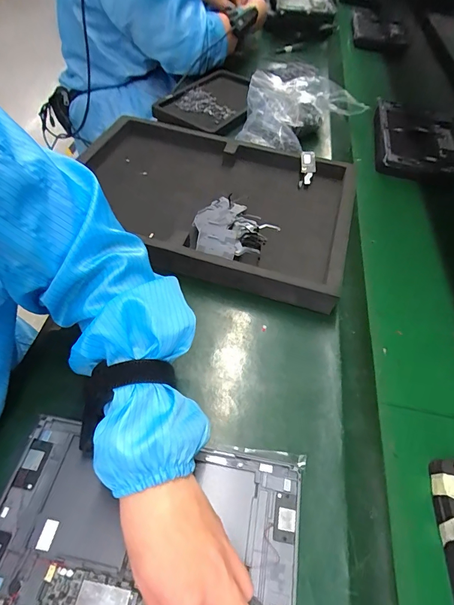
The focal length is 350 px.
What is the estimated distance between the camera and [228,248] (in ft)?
1.515

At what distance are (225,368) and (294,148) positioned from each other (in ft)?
1.368

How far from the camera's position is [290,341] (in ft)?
1.382

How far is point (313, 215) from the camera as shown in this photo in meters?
0.533

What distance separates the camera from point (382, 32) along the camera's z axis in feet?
3.729

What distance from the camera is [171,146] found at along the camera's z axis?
2.002 feet

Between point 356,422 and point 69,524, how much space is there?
0.282 meters

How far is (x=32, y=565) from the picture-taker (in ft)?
0.919

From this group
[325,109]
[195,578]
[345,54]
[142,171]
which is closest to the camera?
[195,578]

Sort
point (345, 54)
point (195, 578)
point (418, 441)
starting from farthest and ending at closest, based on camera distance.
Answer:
point (345, 54)
point (418, 441)
point (195, 578)

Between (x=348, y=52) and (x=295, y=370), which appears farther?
(x=348, y=52)

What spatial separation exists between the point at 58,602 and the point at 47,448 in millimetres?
118

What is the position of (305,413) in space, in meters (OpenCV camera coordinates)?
(0.081, 0.114, 0.365)

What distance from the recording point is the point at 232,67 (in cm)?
83.3

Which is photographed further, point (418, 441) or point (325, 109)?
point (325, 109)

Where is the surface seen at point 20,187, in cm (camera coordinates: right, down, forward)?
(-14.8, -8.3, 25.4)

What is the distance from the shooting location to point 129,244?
332 millimetres

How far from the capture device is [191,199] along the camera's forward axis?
54.5 cm

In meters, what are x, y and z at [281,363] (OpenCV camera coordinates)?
(0.061, 0.069, 0.401)

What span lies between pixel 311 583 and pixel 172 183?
1.726ft

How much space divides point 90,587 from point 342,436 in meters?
0.251

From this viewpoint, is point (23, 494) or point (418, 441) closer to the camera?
point (23, 494)
